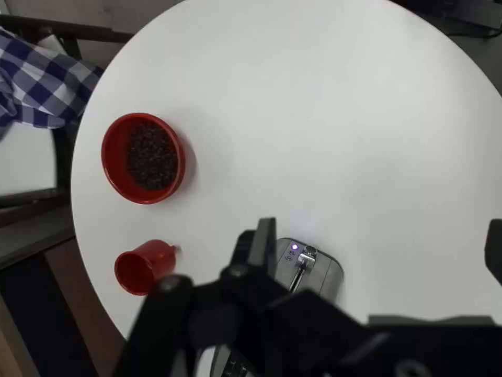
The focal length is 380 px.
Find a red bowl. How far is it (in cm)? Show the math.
Pixel: (111, 157)
Endpoints: (143, 113), (143, 203)
Size in the image = 203 − 113 = 90 px
Real size ≈ 16.8 cm
Distance from the camera = focal length × real size ÷ size in the image = 380 × 16.8 ÷ 90 = 70.9 cm
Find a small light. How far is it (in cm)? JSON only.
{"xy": [294, 247], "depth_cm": 67.6}
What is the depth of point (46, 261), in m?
1.164
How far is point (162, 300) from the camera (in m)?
0.101
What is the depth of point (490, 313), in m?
0.661
